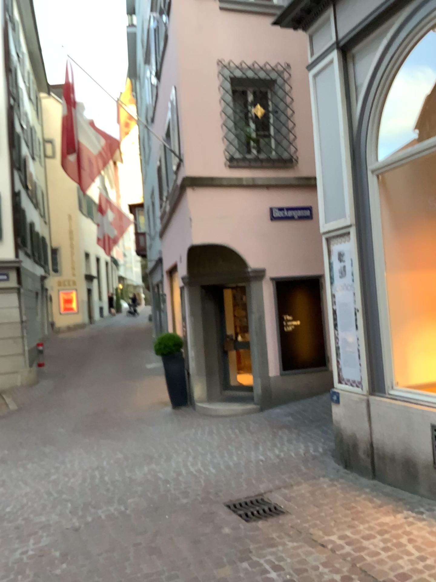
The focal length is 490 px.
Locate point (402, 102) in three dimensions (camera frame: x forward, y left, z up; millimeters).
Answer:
(4469, -1697, 1671)

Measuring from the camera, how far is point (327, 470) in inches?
191

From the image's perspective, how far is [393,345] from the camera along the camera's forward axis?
4508mm

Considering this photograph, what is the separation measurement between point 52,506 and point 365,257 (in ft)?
12.3

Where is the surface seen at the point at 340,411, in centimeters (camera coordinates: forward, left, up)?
(475, -121, -124)

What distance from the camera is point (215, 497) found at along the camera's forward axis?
4387mm

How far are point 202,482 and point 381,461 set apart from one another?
1724 mm

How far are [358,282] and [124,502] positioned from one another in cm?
298

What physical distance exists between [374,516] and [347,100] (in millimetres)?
3791

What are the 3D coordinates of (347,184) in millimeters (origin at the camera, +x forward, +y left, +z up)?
(4812, -1289, 992)

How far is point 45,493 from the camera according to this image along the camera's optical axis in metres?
4.94

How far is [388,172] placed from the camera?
4621 millimetres

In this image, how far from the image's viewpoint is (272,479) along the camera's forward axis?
4.75 metres

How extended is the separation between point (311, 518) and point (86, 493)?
89.7 inches

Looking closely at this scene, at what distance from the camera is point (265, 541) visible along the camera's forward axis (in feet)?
11.3

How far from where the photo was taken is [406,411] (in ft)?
13.4

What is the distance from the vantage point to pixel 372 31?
4371 mm
